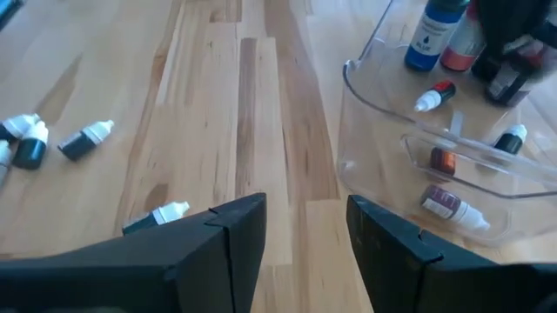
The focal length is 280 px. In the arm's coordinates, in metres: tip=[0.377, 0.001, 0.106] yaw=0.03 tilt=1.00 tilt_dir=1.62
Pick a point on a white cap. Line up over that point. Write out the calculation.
White cap: at (37, 133)
Going straight down, the gripper lands at: (304, 279)
Gap right in the image ≈ -0.239 m
Gap up in the image ≈ 0.121 m
Image right, in the arm's axes = (cos(yaw), sin(yaw)) = (cos(0.03), sin(0.03)) = (1.000, 0.030)
Image up, in the arm's axes = (-sin(yaw), cos(yaw)) = (-0.030, 1.000)
Move = gap right * image right + gap up * image up = -0.239 * (1.000, 0.030) + 0.121 * (-0.030, 1.000) = (-0.243, 0.114) m
New position = tip + move = (0.377, 0.001) + (-0.243, 0.114) = (0.134, 0.115) m
Distance to move = sqrt((-0.243)^2 + 0.114^2) = 0.268 m
Lined up to begin with (within 0.02 m)? 0.268 >= 0.02, so no
